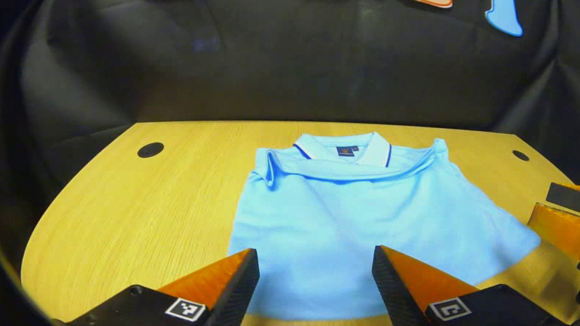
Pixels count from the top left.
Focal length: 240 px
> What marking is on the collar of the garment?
The collar is pale with a dark blue stripe along its edges.
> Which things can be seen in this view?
There is a light blue polo shirt, a wooden table, a black backdrop, and black and orange gripper parts.
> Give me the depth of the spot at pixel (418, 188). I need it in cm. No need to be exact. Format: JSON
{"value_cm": 27}
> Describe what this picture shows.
A light blue polo shirt lies partly folded on a wooden table in front of a black backdrop, with two black and orange gripper fingers in the foreground.
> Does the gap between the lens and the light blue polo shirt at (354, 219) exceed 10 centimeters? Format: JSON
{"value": true}
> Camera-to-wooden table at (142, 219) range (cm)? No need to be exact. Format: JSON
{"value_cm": 24}
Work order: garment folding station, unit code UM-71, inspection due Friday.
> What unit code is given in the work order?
UM-71
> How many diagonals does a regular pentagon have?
A regular pentagon has five diagonals.
